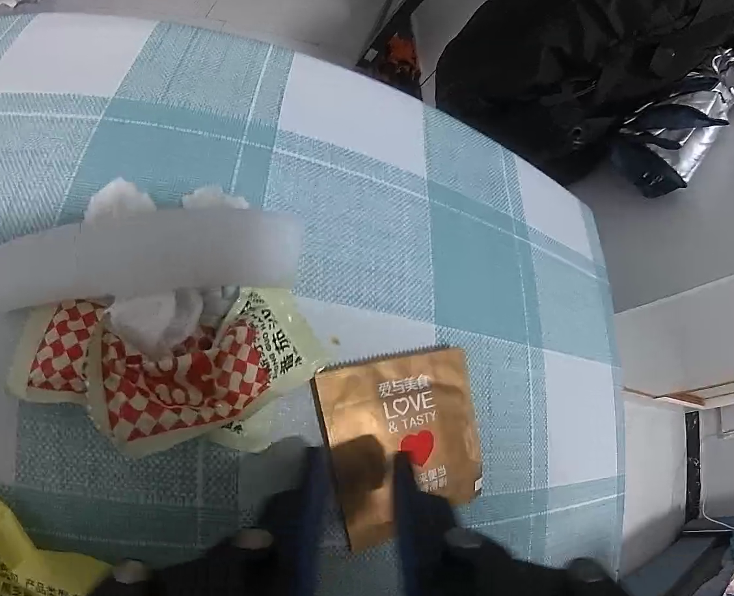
How far into the scene is pixel <434, 328>, counting from the camera? In millimetres, please. Answer: 162mm
Quick one: depth of pixel <397, 219>? In millimetres, please. Answer: 171mm
Distance of pixel <276, 439> from the lens? In millimetres, please. Answer: 117mm
